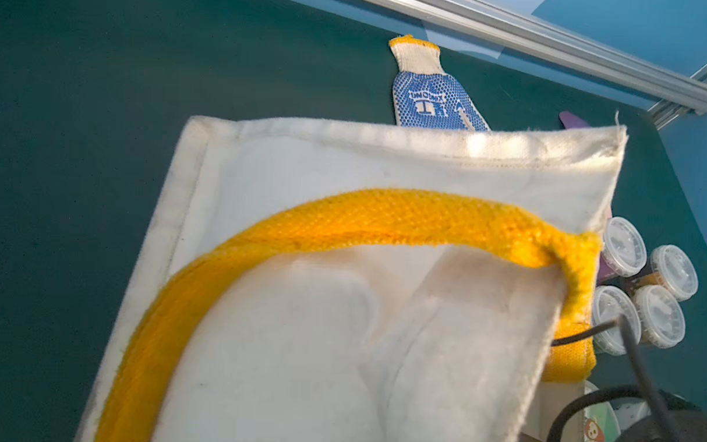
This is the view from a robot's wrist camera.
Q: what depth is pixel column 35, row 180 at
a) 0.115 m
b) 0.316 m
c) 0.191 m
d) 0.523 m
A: b
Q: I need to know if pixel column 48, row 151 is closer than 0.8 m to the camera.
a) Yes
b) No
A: a
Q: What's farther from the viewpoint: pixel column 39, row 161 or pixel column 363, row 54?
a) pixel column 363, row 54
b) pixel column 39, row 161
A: a
